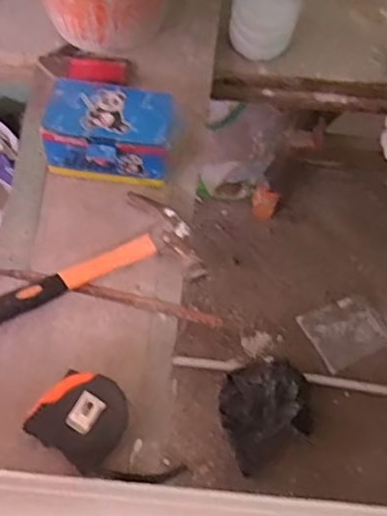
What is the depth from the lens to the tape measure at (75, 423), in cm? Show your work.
Edges: (111, 378), (57, 450)
Actual size parallel to the image plane ≈ 8.2 cm
Apparent size = sqrt((111 - 57)^2 + (450 - 378)^2) = 90 px
Focal length ≈ 590 px
Distance from the camera = focal length * actual size / apparent size = 590 * 8.2 / 90 = 53.8 cm
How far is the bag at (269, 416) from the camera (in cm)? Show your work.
Edges: (252, 361), (252, 474)
Actual size parallel to the image plane ≈ 25.6 cm
Apparent size = 474 - 361 = 113 px
Distance from the camera = focal length * actual size / apparent size = 590 * 25.6 / 113 = 133.7 cm
